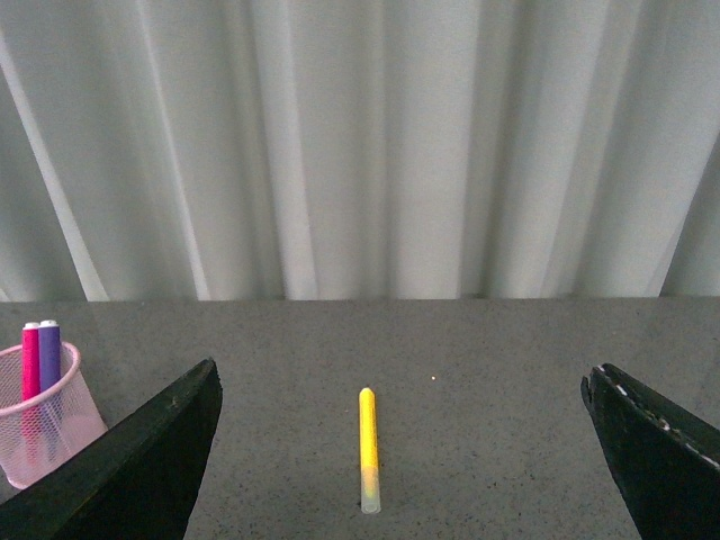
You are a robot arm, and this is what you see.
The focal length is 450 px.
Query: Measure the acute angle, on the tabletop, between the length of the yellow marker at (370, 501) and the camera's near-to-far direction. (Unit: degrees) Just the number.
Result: 1
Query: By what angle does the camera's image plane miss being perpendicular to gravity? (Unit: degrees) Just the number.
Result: 62
